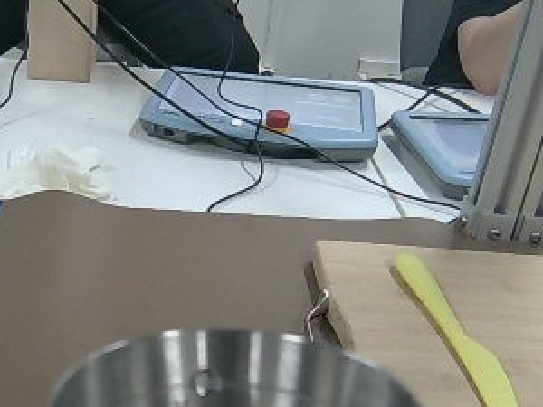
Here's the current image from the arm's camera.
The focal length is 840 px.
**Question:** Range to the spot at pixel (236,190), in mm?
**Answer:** 947 millimetres.

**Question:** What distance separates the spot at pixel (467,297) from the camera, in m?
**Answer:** 0.566 metres.

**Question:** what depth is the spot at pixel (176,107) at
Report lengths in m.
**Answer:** 1.049 metres.

